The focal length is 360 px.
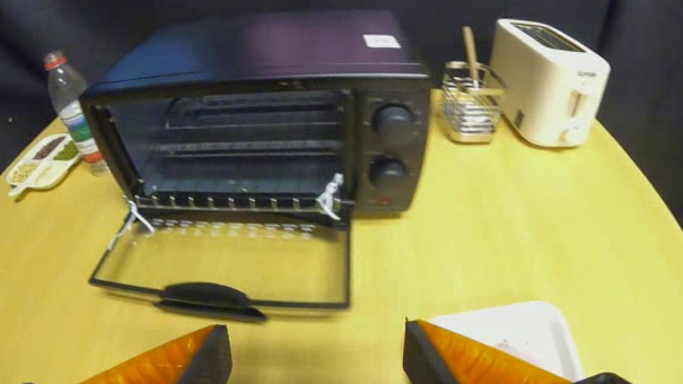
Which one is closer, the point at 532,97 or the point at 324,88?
the point at 324,88

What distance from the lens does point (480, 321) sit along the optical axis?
1.011 ft

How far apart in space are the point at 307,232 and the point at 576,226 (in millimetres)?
340

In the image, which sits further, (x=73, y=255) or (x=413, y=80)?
(x=73, y=255)

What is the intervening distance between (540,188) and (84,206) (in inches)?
26.66

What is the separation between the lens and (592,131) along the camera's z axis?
0.555 metres

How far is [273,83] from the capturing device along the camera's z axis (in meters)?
0.283

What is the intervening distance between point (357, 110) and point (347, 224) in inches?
5.76

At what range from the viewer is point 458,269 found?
364 millimetres

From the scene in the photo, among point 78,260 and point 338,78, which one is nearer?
point 338,78

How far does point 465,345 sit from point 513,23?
0.681 m

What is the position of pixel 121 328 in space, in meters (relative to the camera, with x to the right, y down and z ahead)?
(-0.231, 0.173, 0.310)

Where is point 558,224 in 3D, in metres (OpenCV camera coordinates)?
(0.274, 0.051, 0.399)

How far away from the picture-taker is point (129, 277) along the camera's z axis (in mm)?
363

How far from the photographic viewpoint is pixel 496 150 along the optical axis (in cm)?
52.6

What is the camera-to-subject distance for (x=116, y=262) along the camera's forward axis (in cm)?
37.8

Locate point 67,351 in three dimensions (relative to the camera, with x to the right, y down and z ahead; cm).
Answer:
(-29.6, 21.3, 27.4)

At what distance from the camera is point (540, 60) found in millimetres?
432

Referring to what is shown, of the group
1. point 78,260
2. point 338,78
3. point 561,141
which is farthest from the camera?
point 561,141

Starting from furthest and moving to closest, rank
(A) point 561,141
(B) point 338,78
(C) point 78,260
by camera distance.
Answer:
(A) point 561,141 → (C) point 78,260 → (B) point 338,78

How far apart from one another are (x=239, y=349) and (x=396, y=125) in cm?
27.3

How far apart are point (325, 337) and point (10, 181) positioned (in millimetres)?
693

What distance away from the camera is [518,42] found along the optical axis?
47.9 centimetres
